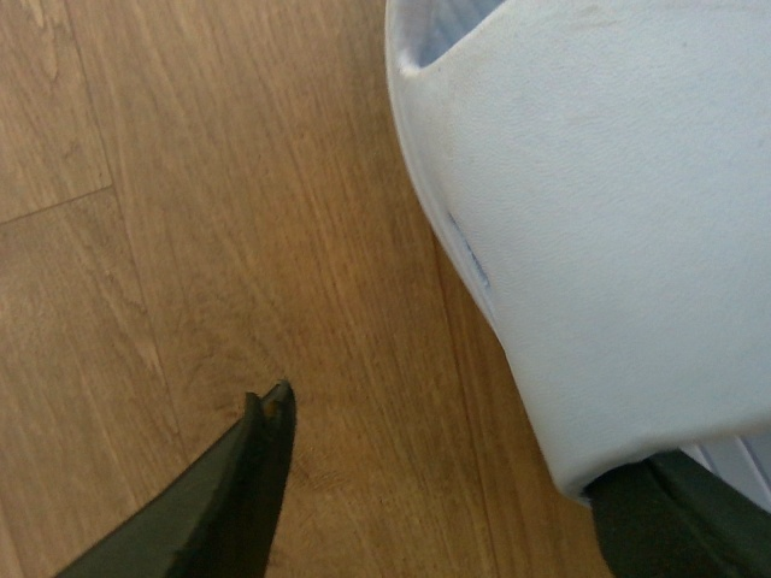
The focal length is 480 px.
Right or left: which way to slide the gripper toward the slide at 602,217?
right
